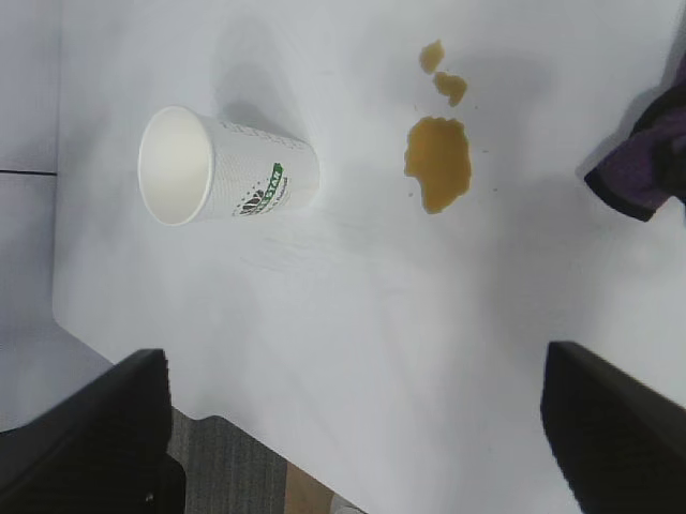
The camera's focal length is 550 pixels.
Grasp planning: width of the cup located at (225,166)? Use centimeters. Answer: ~6.5 centimeters
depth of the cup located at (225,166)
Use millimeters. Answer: ~335 millimeters
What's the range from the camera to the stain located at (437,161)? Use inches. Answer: ~14.3 inches
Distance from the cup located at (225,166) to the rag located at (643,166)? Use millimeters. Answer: ~226 millimeters
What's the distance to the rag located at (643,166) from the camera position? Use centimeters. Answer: ~25.9 centimeters
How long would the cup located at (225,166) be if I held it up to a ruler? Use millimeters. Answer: ~129 millimeters
